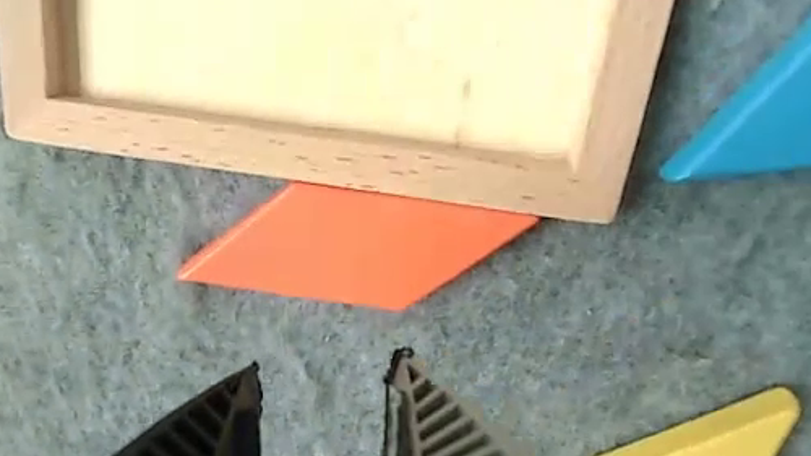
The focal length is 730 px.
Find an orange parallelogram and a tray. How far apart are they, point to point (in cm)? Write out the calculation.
Orange parallelogram: at (360, 245), depth ≈ 14.6 cm
Tray: at (320, 159), depth ≈ 14.0 cm
Offset across the image ≈ 1.8 cm
Depth offset = 14.6 - 14.0 = 0.6 cm
Total distance = √(offset across the image² + depth offset²) = √(1.8² + 0.6²) = 1.9 cm
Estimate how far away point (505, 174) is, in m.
0.135
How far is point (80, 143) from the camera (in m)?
0.146
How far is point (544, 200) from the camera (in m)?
0.136
